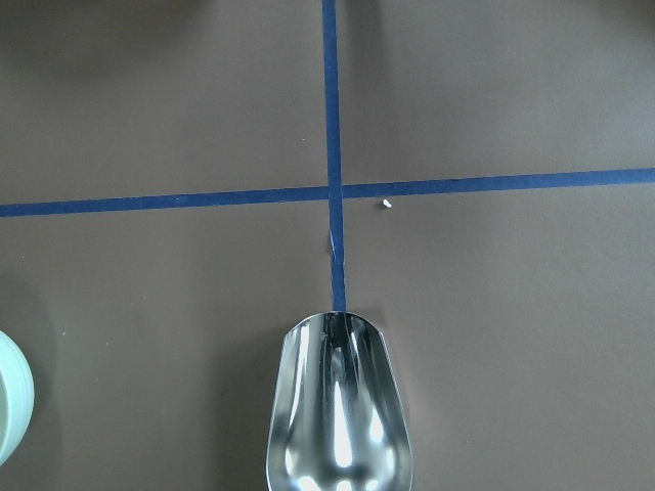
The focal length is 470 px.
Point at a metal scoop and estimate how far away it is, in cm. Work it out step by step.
Pixel: (338, 437)
Edge pixels: (274, 401), (399, 401)
Size in pixels = 399 − 274 = 125 px
True size ≈ 8.7 cm
Distance from the camera = focal length × true size ÷ size in pixels = 470 × 8.7 ÷ 125 = 32.7 cm
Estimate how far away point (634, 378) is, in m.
0.331
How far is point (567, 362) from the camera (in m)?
0.336
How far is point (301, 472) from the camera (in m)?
0.324
